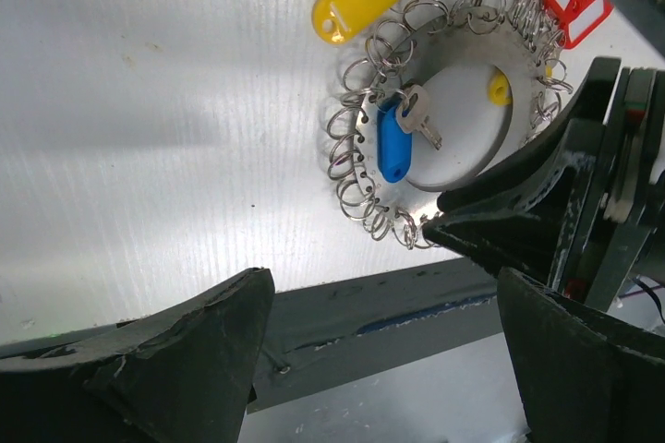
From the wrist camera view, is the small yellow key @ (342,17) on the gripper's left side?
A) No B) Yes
B) Yes

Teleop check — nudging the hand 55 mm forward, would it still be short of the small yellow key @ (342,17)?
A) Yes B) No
A) Yes

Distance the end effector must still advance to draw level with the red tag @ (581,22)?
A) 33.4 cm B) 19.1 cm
B) 19.1 cm

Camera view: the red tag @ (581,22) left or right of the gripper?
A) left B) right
B) right

